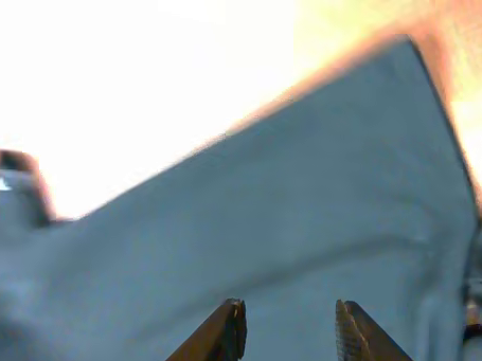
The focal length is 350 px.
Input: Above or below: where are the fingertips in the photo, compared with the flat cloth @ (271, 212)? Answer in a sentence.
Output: The fingertips appear below the flat cloth @ (271, 212) in the photo.
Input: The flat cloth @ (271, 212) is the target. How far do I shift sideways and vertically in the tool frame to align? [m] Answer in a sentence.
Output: It's 0.014 metres to the left and 0.047 metres down in the gripper's frame.
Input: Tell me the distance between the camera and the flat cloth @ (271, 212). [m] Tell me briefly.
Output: The flat cloth @ (271, 212) sits about 0.249 metres away.
